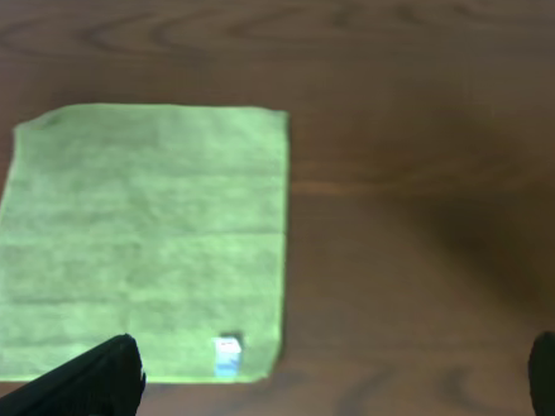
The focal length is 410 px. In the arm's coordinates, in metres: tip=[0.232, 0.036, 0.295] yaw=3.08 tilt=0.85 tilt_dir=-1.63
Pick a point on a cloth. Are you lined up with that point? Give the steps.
Cloth: pixel (137, 245)
Spot straight below the gripper: (330, 390)
Gap right in the picture: about -0.202 m
Gap up in the picture: about 0.137 m
Picture right, in the arm's axes = (cos(yaw), sin(yaw)) = (cos(3.08), sin(3.08)) = (-0.998, 0.062)
Picture up, in the arm's axes = (-sin(yaw), cos(yaw)) = (-0.062, -0.998)
Move = gap right * picture right + gap up * picture up = -0.202 * (-0.998, 0.062) + 0.137 * (-0.062, -0.998) = (0.193, -0.149) m
Target = tip + move = (0.232, 0.036) + (0.193, -0.149) = (0.425, -0.113) m
Distance to move = sqrt(0.193^2 + (-0.149)^2) = 0.244 m
Lined up (within 0.02 m)? 0.244 >= 0.02, so no
